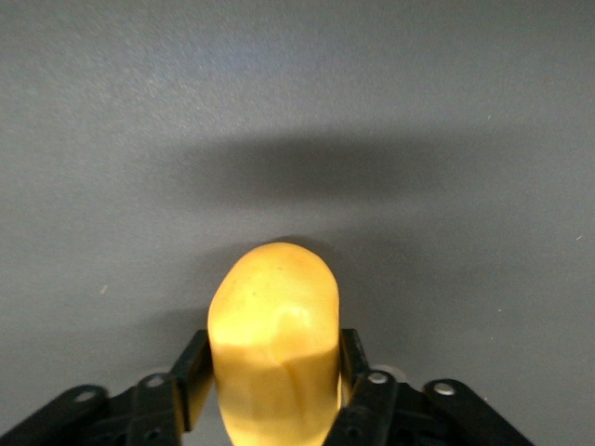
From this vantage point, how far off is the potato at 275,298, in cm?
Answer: 13.3 centimetres
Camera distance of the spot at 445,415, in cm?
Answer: 9.7 centimetres
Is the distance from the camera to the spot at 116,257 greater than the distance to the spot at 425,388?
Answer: yes
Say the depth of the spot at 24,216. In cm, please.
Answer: 15.4 centimetres
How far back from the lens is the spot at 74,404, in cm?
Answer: 10.2 centimetres
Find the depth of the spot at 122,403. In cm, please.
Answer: 11.1 centimetres
